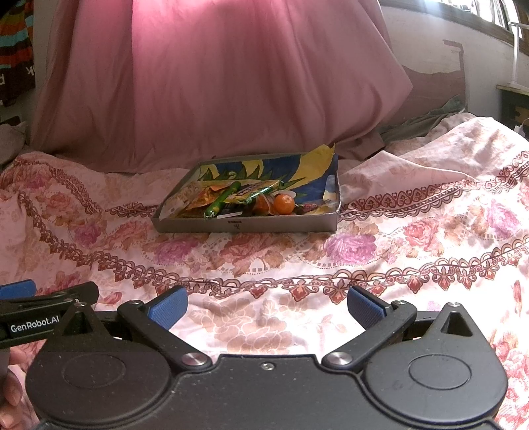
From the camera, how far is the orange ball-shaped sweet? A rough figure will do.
16 in
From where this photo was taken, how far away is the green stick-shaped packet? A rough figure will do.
17 in
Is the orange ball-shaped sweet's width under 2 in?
yes
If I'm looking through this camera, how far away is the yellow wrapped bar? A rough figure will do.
16 in
